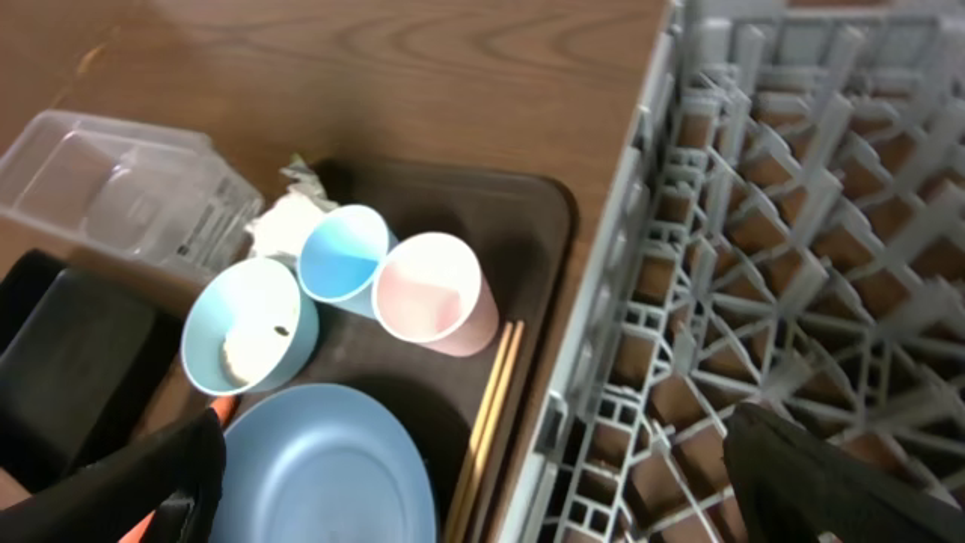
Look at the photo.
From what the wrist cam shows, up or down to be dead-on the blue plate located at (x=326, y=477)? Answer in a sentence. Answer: Move down in the image.
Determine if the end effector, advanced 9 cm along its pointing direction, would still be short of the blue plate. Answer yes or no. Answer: Yes
